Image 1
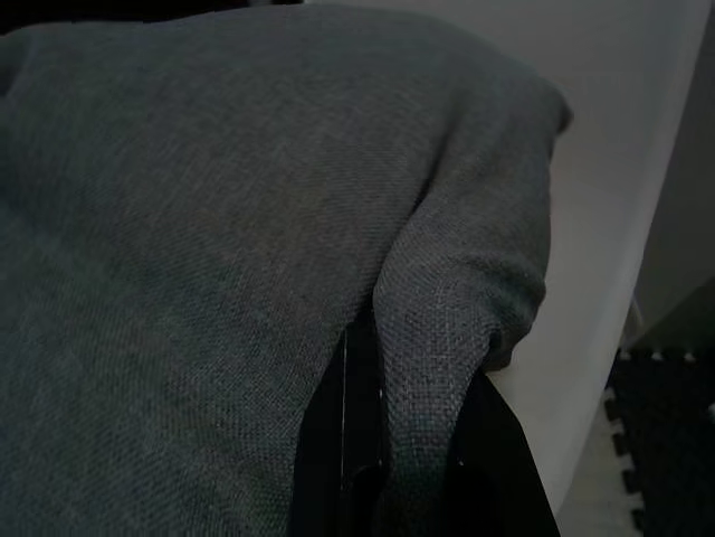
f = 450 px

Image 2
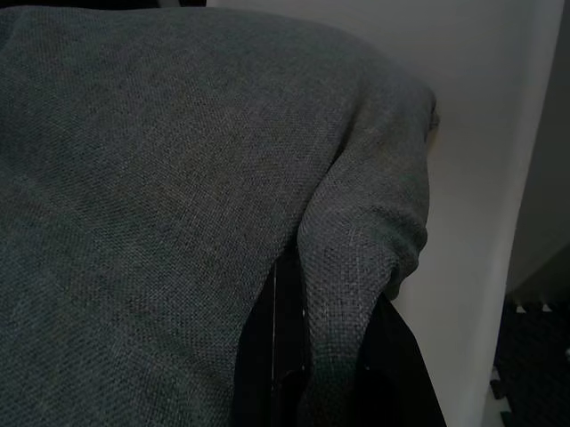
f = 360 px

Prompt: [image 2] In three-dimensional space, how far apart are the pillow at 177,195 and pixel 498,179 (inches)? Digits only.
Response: 13.2

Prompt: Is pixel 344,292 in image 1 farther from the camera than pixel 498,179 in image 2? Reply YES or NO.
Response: NO.

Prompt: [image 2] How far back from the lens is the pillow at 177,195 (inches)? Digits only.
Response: 3.9

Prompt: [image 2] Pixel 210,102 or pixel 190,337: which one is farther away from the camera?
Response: pixel 210,102

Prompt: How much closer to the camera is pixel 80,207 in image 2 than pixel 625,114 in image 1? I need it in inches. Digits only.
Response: 11.1

